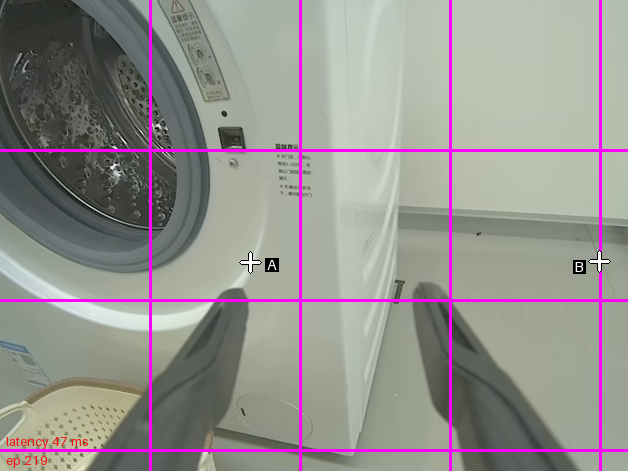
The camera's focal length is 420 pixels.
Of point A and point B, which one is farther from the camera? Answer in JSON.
{"answer": "point B"}
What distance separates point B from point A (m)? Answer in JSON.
{"answer_m": 0.86}
